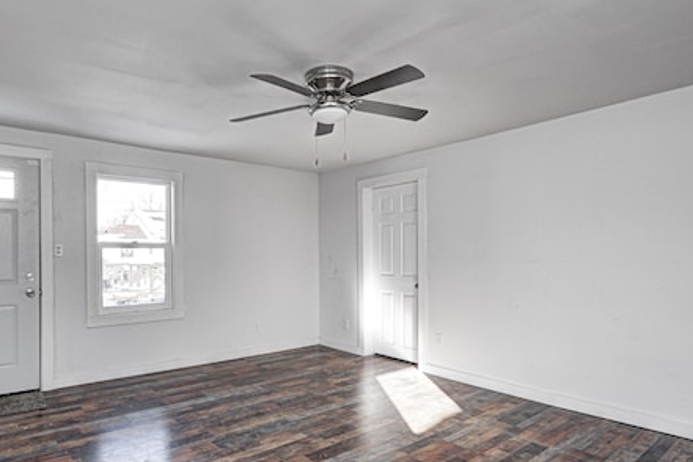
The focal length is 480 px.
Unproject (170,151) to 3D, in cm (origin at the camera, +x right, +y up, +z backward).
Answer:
(-191, 85, -499)

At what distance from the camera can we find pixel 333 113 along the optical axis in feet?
9.37

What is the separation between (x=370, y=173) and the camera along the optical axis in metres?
5.79

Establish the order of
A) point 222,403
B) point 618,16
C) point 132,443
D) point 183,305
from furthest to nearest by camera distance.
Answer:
point 183,305 → point 222,403 → point 132,443 → point 618,16

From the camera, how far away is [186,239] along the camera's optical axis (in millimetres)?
5120

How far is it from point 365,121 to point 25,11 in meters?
2.57

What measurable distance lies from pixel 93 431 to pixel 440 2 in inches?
136

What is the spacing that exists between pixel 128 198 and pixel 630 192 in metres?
4.44

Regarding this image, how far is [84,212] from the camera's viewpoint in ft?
14.3

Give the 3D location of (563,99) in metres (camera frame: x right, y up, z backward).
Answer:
(1.54, 0.94, -3.71)

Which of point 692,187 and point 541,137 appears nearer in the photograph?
point 692,187

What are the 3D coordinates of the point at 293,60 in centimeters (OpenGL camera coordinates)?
(-32, 97, -277)

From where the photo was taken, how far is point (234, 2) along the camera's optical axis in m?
2.14

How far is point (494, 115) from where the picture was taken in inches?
159

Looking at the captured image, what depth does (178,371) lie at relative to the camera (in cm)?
483

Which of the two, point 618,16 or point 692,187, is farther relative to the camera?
point 692,187

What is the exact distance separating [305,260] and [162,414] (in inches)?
122

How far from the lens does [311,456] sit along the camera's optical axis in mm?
2936

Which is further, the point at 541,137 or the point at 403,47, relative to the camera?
the point at 541,137

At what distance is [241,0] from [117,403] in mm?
3330

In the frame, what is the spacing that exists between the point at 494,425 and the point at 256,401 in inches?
74.2

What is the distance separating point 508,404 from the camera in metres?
4.12

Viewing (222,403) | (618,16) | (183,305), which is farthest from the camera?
(183,305)
